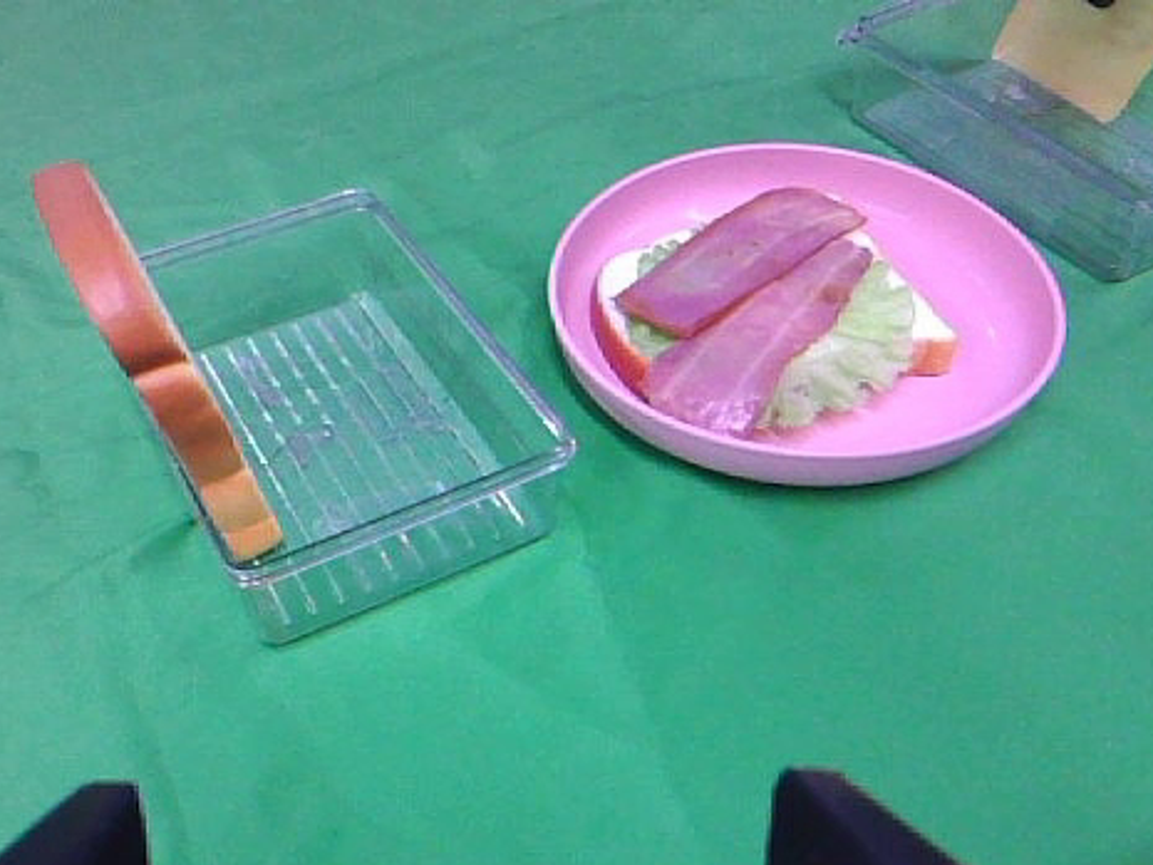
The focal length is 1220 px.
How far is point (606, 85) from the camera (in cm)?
69.2
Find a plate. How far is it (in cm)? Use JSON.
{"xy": [965, 259], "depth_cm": 54.9}
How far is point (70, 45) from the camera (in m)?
0.752
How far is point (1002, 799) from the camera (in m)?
0.394
